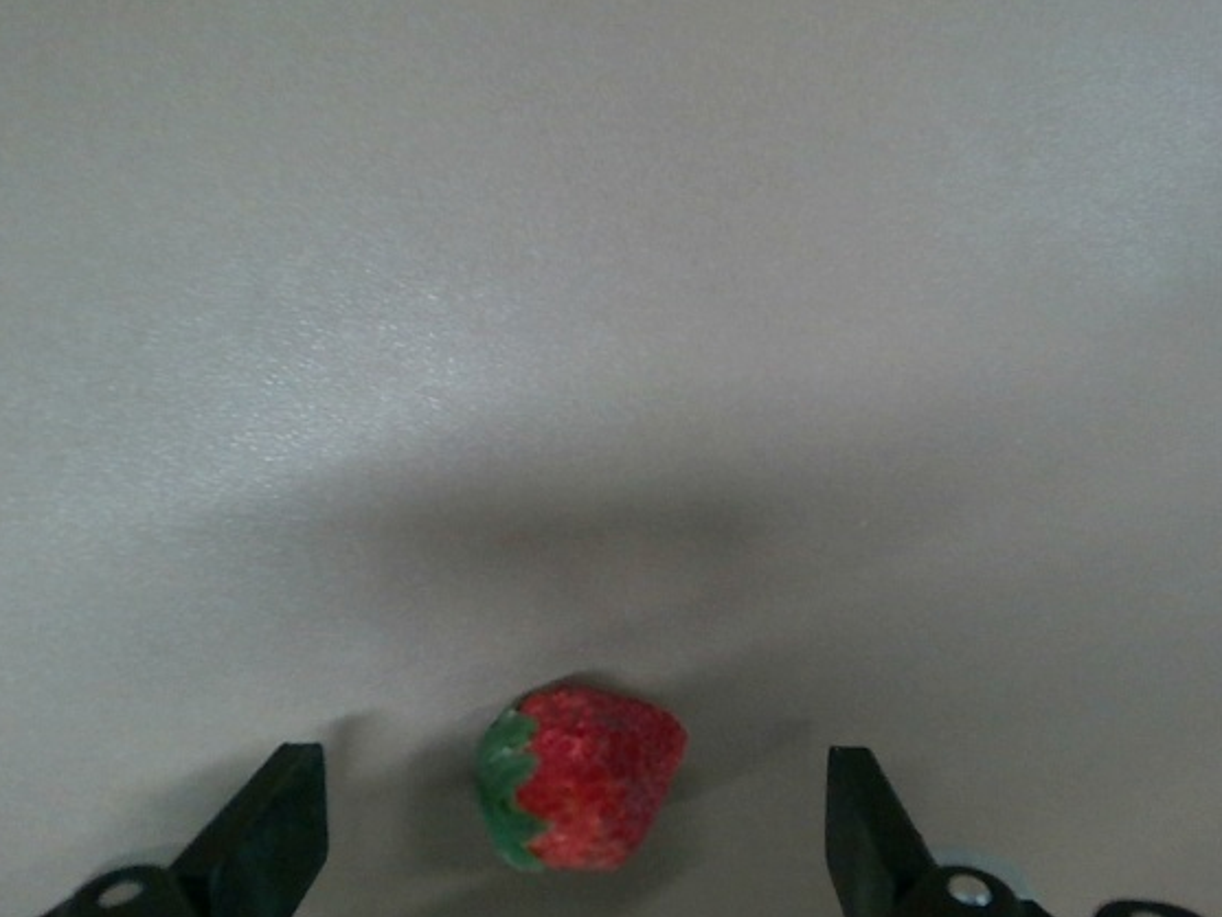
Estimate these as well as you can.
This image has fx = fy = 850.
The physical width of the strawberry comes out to 36 millimetres.
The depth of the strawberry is 149 millimetres.
